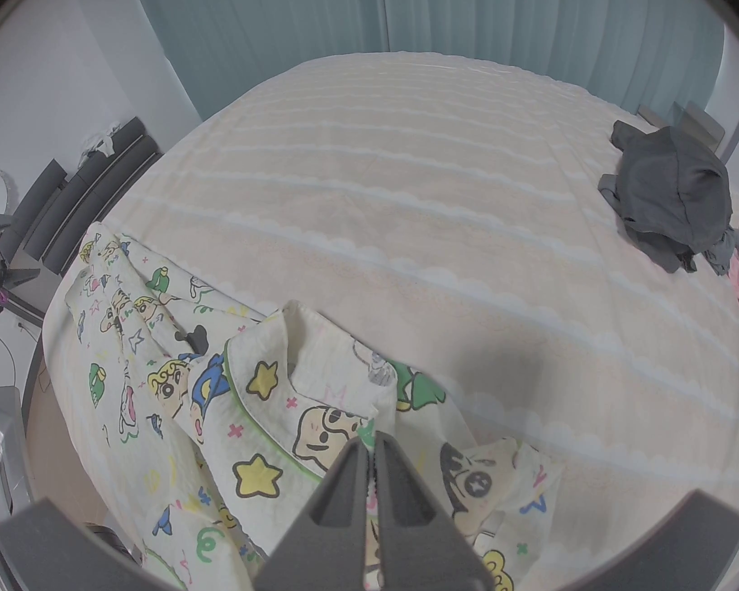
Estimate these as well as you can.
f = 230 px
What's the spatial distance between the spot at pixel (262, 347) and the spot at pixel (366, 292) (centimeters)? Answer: It comes to 8.5cm.
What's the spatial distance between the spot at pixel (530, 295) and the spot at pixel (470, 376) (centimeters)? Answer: It comes to 8.1cm.
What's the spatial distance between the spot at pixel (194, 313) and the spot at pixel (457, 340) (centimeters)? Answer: It comes to 21.4cm.
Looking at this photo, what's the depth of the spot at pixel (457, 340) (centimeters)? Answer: That's 15.0cm.
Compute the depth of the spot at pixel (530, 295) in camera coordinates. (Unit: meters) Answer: I'd estimate 0.158m.
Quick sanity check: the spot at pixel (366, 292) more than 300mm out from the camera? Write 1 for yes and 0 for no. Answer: 0
